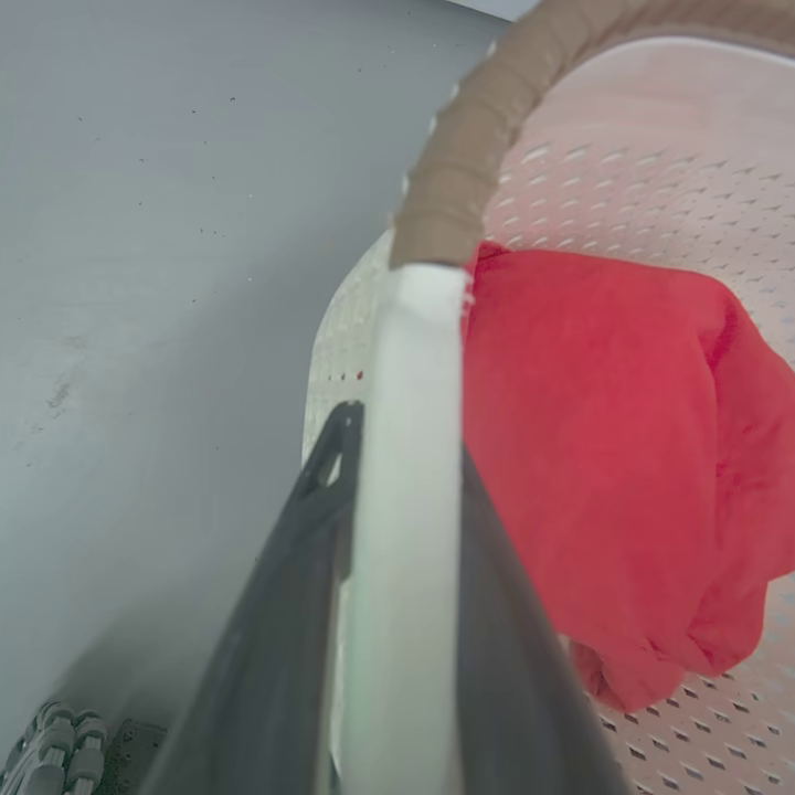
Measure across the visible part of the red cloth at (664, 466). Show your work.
Actual size ≈ 18.9 cm
Edges: (562, 252), (752, 650)
Apparent size = √((752 − 562)² + (650 − 252)²) = 441 px
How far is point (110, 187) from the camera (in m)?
0.25
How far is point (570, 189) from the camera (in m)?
0.20
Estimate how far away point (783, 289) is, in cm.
25.7
